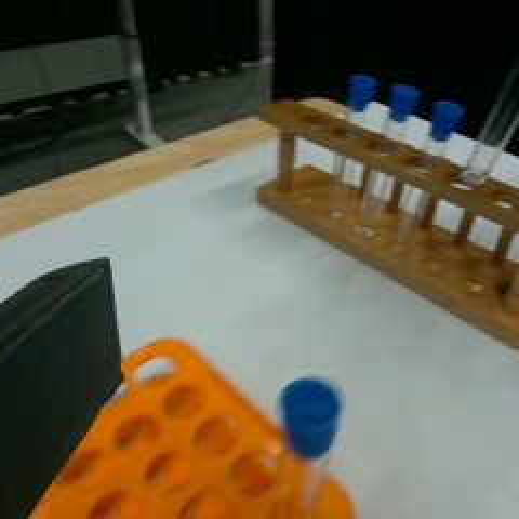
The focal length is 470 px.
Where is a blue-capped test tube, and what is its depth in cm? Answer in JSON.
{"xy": [405, 94], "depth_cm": 29.4}
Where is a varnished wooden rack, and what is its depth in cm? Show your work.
Location: (498, 293)
Edge pixels: (376, 267), (431, 157)
Apparent span = sqrt((431 - 376)**2 + (267 - 157)**2) = 123 px
Actual span ~ 8.9 cm
Depth = focal length * actual span / apparent span = 470 * 8.9 / 123 = 34.0 cm
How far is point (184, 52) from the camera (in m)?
2.273
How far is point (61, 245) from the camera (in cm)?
35.3
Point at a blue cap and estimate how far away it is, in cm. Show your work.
Location: (310, 401)
Edge pixels: (311, 379), (311, 457)
Apparent span = 457 - 379 = 78 px
Actual span ~ 2.0 cm
Depth = focal length * actual span / apparent span = 470 * 2.0 / 78 = 12.1 cm
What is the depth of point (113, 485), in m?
0.171
